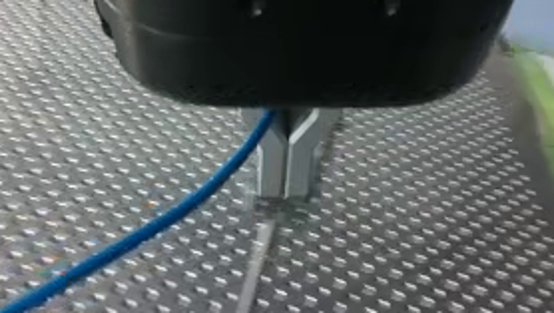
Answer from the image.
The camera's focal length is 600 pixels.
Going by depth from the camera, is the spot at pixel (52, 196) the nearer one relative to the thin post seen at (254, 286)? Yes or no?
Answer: No.
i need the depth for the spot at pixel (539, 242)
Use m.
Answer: Roughly 0.491 m.
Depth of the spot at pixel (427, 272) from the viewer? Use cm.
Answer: Roughly 43.8 cm.
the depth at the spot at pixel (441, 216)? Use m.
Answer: Roughly 0.491 m.
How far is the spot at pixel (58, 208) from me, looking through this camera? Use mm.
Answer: Roughly 417 mm.
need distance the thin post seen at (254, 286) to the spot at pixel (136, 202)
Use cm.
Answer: Roughly 14.5 cm.
